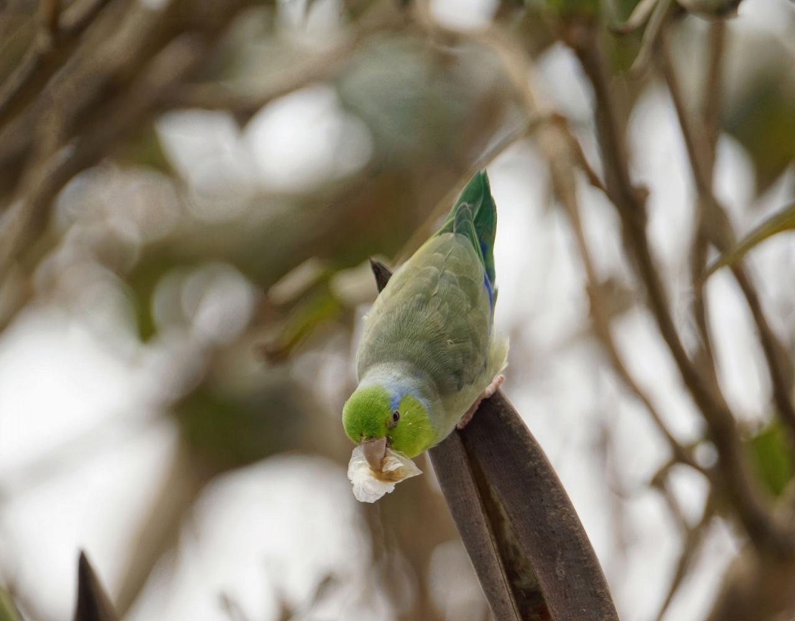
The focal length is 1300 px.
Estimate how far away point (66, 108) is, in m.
0.62
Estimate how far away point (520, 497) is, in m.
0.34
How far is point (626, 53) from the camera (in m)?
0.45
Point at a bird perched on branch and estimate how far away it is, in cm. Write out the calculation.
Position in the image: (426, 348)
Edge pixels: (369, 500), (488, 181)
Span in pixels = √((488 − 369)² + (500 − 181)²) = 340 px
Actual span ≈ 11.2 cm
Depth = focal length × actual span / span in pixels = 1300 × 11.2 / 340 = 42.8 cm
